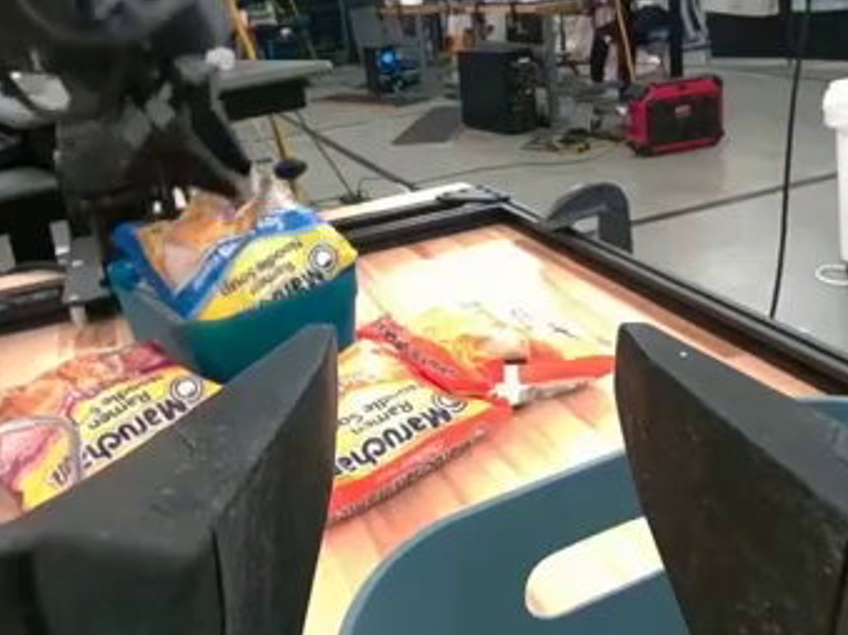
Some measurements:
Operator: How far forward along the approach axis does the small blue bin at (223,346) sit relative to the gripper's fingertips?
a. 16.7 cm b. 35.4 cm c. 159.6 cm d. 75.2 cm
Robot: b
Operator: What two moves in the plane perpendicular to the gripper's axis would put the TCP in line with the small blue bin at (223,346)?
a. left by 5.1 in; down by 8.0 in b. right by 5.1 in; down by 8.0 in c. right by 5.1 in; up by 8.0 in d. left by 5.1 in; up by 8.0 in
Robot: a
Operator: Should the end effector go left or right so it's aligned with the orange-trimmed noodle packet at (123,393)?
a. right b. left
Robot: b
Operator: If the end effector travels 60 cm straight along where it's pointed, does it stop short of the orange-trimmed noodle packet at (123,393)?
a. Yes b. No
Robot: b
